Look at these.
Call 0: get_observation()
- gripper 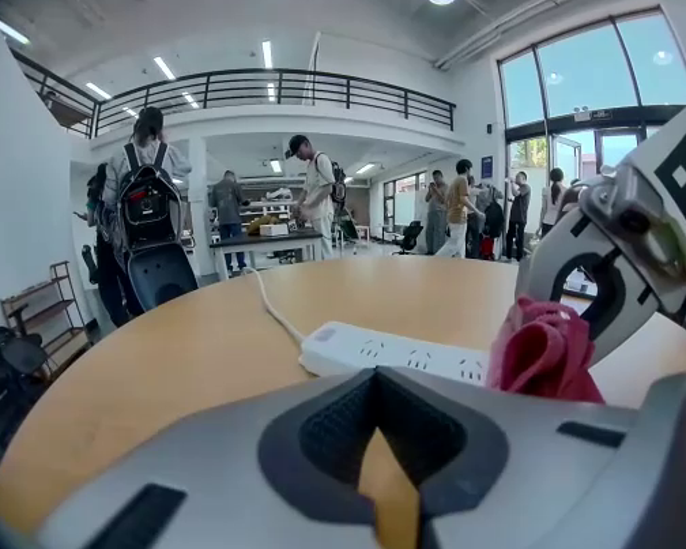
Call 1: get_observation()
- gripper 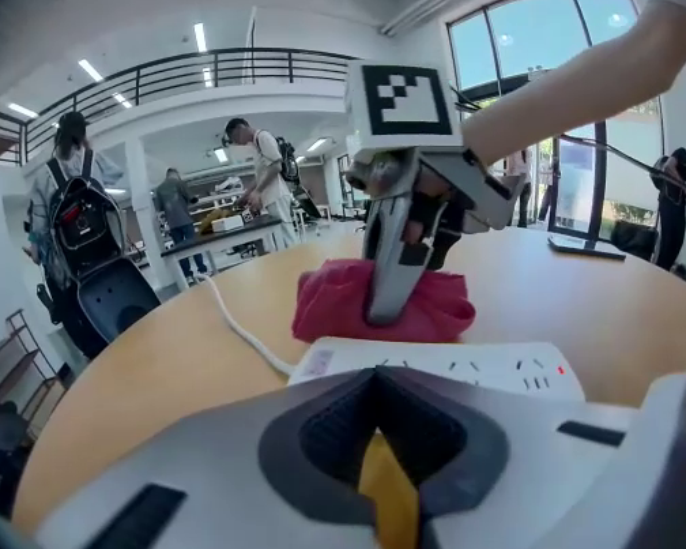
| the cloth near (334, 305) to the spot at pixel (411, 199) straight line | 0.1 m |
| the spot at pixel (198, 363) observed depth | 0.2 m |
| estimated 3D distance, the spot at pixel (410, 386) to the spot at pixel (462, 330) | 0.1 m |
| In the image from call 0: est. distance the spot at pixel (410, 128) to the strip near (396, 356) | 4.5 m |
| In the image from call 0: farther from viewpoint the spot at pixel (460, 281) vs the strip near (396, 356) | the spot at pixel (460, 281) |
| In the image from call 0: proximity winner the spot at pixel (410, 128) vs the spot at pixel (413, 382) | the spot at pixel (413, 382) |
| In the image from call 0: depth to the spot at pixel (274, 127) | 2.9 m |
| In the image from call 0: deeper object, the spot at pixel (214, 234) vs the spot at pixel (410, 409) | the spot at pixel (214, 234) |
